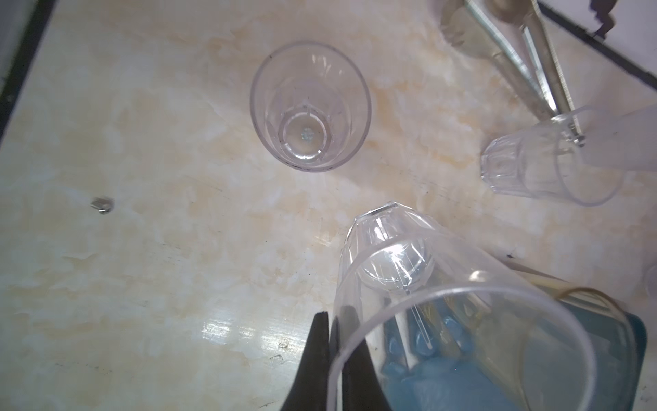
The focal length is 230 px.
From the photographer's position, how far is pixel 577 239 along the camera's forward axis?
0.306 metres

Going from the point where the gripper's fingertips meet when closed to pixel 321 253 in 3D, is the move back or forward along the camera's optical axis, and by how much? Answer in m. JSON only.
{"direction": "forward", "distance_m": 0.150}

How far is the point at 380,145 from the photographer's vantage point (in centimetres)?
25.4

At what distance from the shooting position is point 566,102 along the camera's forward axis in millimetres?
279

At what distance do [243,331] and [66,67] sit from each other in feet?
0.902

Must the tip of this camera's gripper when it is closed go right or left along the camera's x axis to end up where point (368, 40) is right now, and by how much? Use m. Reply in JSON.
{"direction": "right", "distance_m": 0.040}

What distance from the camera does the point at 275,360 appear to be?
239 mm

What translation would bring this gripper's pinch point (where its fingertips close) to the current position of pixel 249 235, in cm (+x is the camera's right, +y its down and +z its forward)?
(-8.2, -1.5, 13.6)

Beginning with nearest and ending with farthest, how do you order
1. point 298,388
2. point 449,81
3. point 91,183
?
point 298,388, point 91,183, point 449,81

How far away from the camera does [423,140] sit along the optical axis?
10.38 inches

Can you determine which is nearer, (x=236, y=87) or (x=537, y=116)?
(x=236, y=87)

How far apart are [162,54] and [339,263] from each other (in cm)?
25.6

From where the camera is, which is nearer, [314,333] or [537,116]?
[314,333]

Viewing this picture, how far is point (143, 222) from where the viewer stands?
8.43 inches

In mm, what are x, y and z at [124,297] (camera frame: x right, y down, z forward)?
(-192, 87, 213)

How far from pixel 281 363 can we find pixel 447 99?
32.8 centimetres

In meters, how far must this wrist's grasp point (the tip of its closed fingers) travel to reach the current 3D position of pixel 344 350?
0.024

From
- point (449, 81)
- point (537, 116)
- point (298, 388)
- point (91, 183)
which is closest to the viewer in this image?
point (298, 388)

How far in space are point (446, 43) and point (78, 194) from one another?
15.72 inches

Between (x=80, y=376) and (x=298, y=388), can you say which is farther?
(x=80, y=376)

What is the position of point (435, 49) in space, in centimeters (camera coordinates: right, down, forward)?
(11.9, -15.8, 26.4)

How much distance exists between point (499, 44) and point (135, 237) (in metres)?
0.424

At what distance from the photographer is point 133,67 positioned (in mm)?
210

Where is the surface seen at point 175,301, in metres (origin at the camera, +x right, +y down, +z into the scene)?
(-0.149, 0.094, 0.221)

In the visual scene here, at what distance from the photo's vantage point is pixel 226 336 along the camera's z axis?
0.230 m

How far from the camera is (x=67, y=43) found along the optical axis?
201 millimetres

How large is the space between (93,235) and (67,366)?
0.113 metres
